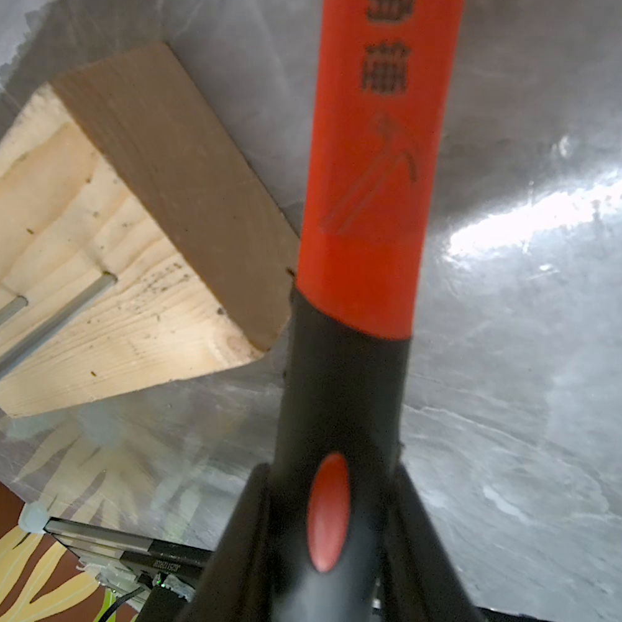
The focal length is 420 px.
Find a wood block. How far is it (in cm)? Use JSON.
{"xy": [116, 183], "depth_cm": 9.5}
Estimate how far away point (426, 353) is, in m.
0.14
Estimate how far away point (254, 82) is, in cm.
11.4
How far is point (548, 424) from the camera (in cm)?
14.2
